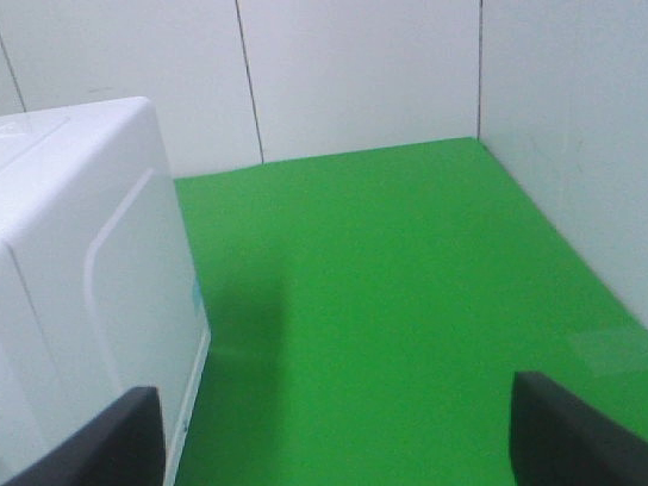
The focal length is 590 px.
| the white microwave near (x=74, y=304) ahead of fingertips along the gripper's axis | 7.0 inches |
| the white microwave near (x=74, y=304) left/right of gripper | left |
